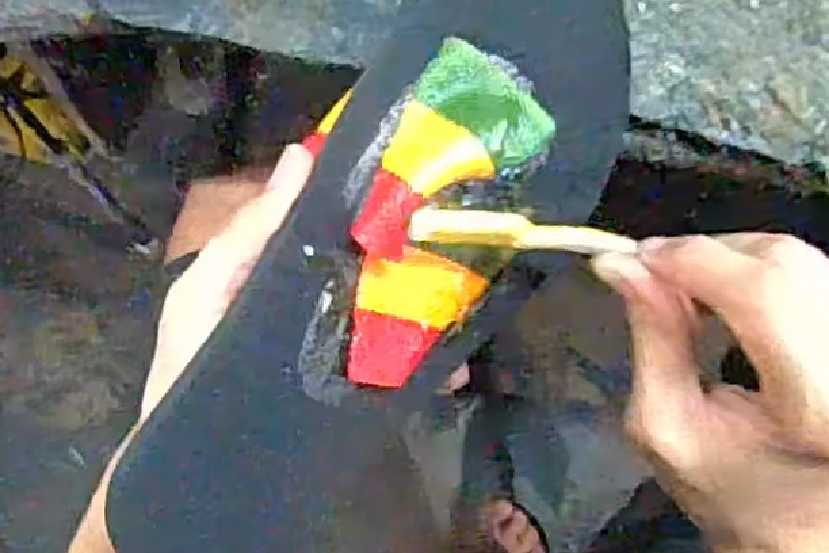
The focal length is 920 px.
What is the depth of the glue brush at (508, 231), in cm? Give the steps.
Edge pixels: (409, 224), (635, 242)
Physical size across the line of sight ≈ 8.0 cm
Size in the image = √((635 − 409)² + (242 − 224)²) = 227 px
Distance = focal length × physical size ÷ size in the image = 920 × 8.0 ÷ 227 = 32.4 cm
